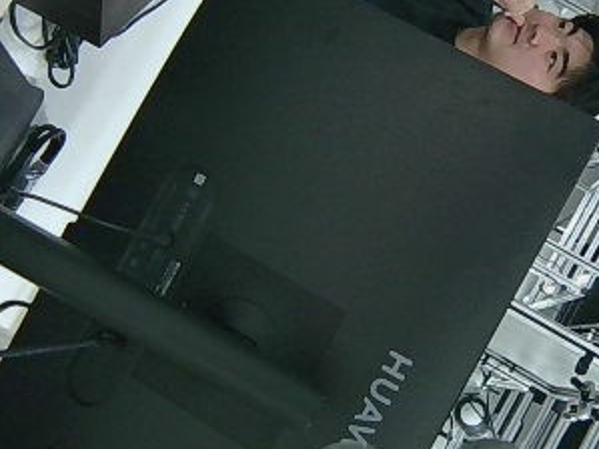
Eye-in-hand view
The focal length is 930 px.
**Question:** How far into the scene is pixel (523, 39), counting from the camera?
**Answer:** 151 centimetres

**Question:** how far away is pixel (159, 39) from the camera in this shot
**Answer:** 95 centimetres

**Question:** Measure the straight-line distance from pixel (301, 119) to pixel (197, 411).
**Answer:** 23 centimetres

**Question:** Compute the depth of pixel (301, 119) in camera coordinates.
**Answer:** 70 centimetres

